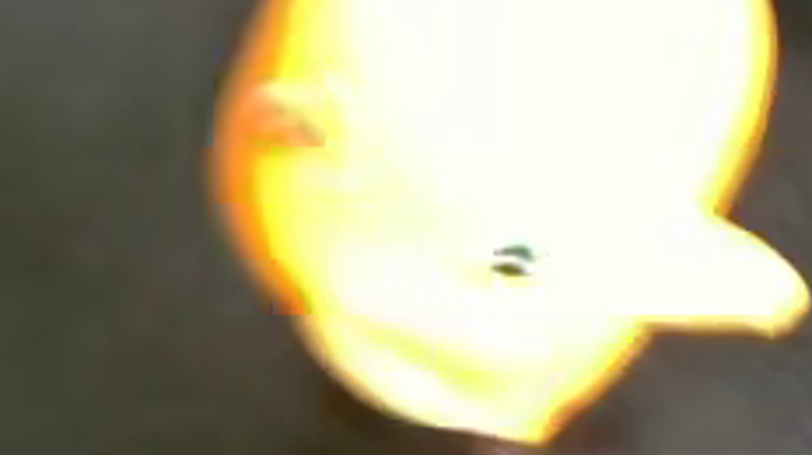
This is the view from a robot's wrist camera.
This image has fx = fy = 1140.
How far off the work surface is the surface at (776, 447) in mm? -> ~0 millimeters
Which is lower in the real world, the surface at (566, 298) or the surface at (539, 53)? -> the surface at (566, 298)
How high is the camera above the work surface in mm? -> ~241 millimeters
